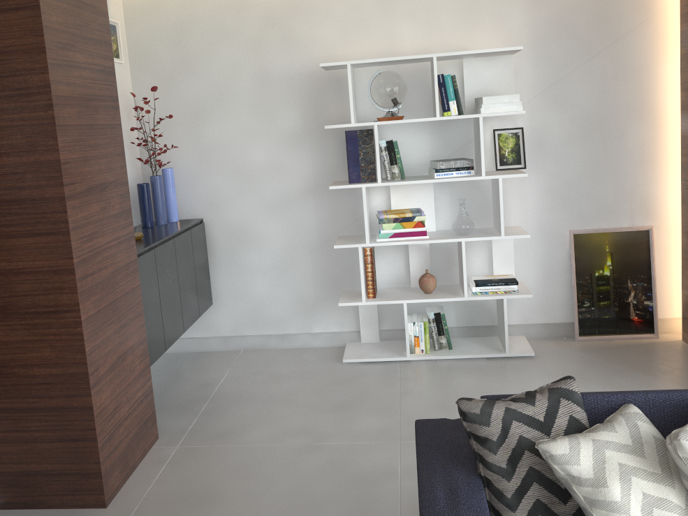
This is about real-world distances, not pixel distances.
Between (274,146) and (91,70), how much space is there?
1529 millimetres

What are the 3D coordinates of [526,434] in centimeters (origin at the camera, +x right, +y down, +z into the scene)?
(49, 47, 172)

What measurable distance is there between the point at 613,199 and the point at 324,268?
1863mm

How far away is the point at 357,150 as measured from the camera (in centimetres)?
365

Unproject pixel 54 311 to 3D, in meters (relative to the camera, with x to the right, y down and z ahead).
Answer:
(-1.13, 0.21, 2.42)

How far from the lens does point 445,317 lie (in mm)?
4070

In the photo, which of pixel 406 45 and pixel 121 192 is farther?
pixel 406 45

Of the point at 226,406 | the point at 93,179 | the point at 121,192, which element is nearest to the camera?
the point at 93,179

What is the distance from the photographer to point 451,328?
4.08 meters

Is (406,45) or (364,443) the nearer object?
(364,443)

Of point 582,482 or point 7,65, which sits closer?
point 582,482

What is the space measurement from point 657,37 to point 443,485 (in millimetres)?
3121

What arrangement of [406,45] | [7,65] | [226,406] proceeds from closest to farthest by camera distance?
[7,65], [226,406], [406,45]

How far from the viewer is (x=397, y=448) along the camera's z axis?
2.87 metres

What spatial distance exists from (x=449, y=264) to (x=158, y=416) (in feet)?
6.39

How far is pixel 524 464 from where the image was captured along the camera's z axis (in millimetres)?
1694

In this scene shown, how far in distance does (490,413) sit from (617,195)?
8.47 ft

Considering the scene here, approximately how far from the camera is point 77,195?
240 cm

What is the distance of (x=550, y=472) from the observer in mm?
1709

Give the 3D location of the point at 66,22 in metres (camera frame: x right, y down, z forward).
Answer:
(-1.09, -0.92, 2.34)

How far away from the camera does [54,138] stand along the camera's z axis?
7.44ft

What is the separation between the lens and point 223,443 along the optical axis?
3.03m

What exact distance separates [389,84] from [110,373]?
2098 millimetres
